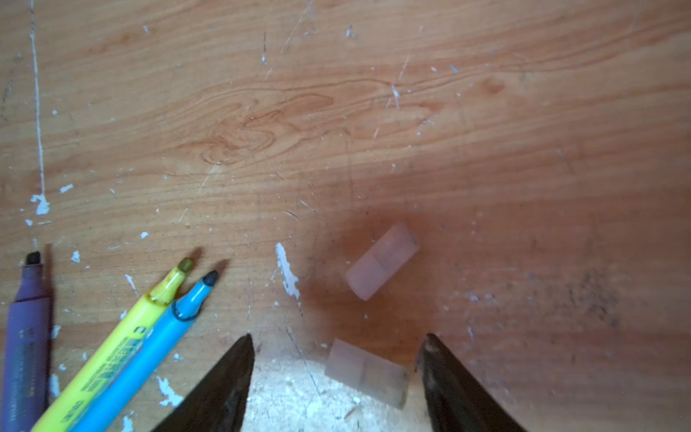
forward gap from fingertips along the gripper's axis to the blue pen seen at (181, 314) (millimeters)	25
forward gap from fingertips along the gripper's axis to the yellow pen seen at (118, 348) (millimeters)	21
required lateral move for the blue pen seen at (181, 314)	left
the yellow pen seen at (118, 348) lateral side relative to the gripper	left
